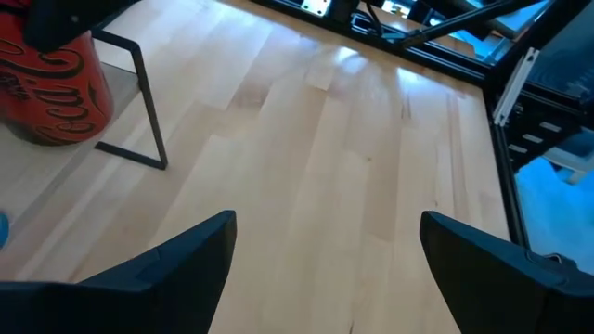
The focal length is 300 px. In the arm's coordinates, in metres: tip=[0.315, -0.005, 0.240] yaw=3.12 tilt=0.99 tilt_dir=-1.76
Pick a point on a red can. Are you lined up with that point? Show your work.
Red can: at (51, 88)
Going straight down, the gripper lands at: (248, 327)
Error right in the picture ≈ -0.144 m
Error up in the picture ≈ 0.088 m
Picture right, in the arm's axes = (cos(yaw), sin(yaw)) = (cos(3.12), sin(3.12)) = (-1.000, 0.022)
Picture up, in the arm's axes = (-sin(yaw), cos(yaw)) = (-0.022, -1.000)
Move = error right × picture right + error up × picture up = -0.144 × (-1.000, 0.022) + 0.088 × (-0.022, -1.000) = (0.142, -0.091) m
New position = tip + move = (0.315, -0.005) + (0.142, -0.091) = (0.457, -0.096) m
Length of the move = √(0.142² + (-0.091)²) = 0.169 m
Lined up (within 0.02 m)? 0.169 ≥ 0.02, so no
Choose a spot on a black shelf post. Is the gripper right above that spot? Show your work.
Black shelf post: at (151, 114)
Going straight down, the gripper lands at: (248, 327)
Error right in the picture ≈ -0.125 m
Error up in the picture ≈ 0.168 m
Picture right, in the arm's axes = (cos(yaw), sin(yaw)) = (cos(3.12), sin(3.12)) = (-1.000, 0.022)
Picture up, in the arm's axes = (-sin(yaw), cos(yaw)) = (-0.022, -1.000)
Move = error right × picture right + error up × picture up = -0.125 × (-1.000, 0.022) + 0.168 × (-0.022, -1.000) = (0.121, -0.171) m
New position = tip + move = (0.315, -0.005) + (0.121, -0.171) = (0.436, -0.176) m
Length of the move = √(0.121² + (-0.171)²) = 0.209 m
Lined up (within 0.02 m)? 0.209 ≥ 0.02, so no
